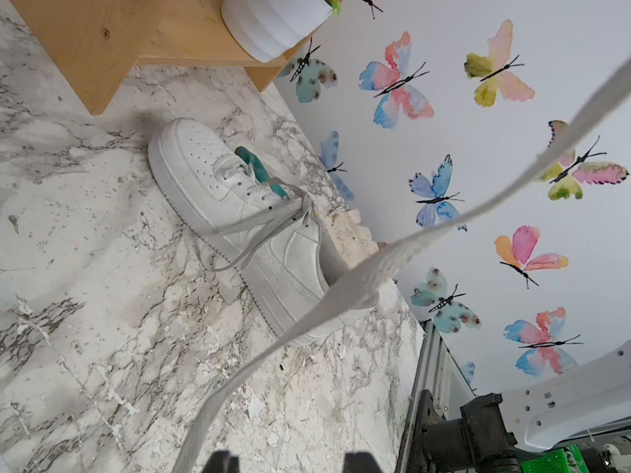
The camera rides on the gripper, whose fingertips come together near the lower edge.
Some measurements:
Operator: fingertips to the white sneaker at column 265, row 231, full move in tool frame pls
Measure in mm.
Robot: Left: 25 mm, down: 60 mm, forward: 284 mm.
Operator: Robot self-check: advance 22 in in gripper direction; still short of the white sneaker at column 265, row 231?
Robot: No.
